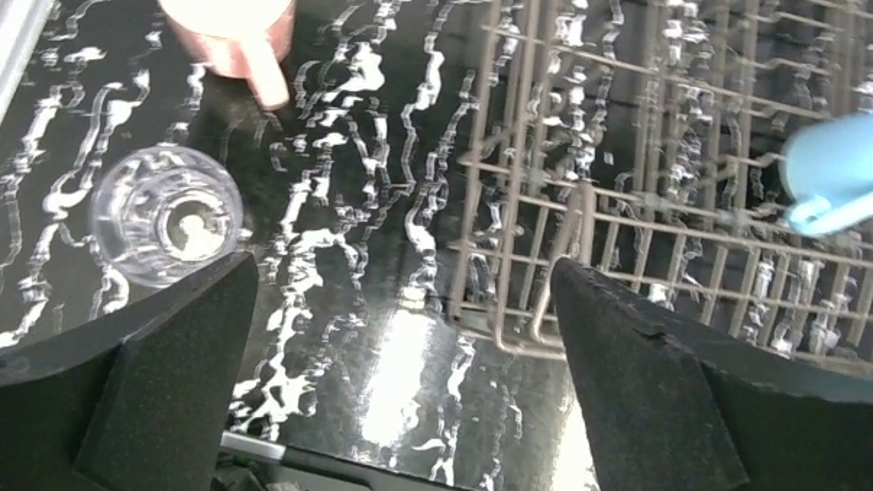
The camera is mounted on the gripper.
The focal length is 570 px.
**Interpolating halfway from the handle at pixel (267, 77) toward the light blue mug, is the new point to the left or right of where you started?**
Right.

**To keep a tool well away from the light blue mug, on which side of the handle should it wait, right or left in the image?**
Left.

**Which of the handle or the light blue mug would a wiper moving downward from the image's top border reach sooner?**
The handle.

